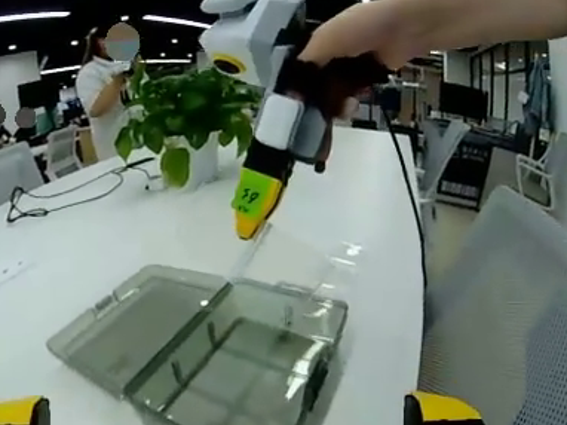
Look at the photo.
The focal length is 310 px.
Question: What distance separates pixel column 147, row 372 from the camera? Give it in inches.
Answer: around 7.4 in

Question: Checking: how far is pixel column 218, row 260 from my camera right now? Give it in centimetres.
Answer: around 41.0 cm

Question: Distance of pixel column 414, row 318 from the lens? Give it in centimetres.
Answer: around 30.5 cm

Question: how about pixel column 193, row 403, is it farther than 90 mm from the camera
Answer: yep

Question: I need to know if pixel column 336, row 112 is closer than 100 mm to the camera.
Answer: nope

